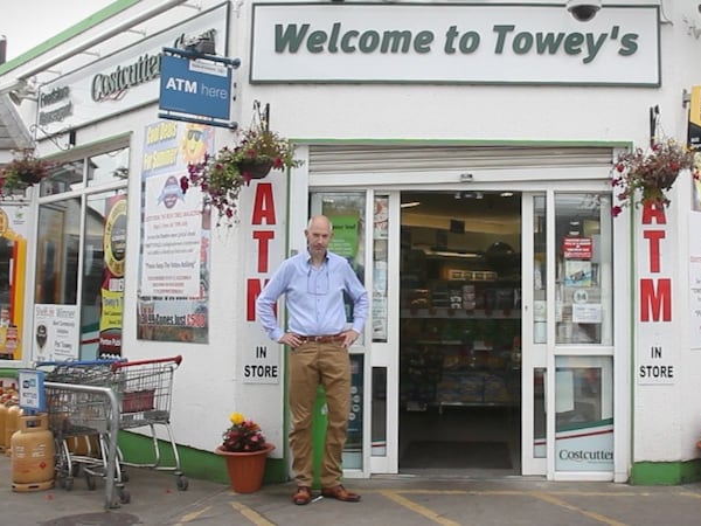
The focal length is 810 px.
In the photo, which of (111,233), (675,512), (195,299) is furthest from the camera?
(111,233)

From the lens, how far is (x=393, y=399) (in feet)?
22.4

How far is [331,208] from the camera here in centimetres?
696

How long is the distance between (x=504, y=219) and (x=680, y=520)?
4588 mm

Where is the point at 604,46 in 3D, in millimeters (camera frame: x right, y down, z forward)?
(2104, -1797, 6786)

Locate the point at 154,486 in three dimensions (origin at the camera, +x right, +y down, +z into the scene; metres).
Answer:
(-1.63, 1.86, 6.64)

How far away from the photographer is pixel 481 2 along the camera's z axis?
6810 millimetres

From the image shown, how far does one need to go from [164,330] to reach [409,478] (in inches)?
99.4

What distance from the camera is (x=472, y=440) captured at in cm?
851

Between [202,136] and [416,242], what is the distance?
3453 millimetres

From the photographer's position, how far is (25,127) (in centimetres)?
980

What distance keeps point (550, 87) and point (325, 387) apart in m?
3.11

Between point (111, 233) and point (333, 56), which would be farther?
point (111, 233)

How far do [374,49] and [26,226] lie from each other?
5.26 metres

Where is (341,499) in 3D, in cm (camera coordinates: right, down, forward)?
(-7, 178, 607)

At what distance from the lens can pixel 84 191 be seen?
862cm

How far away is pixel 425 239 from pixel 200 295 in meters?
3.66

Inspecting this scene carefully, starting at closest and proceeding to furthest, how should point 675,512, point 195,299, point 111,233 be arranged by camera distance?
point 675,512 → point 195,299 → point 111,233

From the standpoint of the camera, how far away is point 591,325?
6.90 m

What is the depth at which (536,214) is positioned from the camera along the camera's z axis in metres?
6.97

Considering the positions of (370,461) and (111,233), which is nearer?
(370,461)

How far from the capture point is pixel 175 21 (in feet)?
24.7

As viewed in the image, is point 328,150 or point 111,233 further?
point 111,233
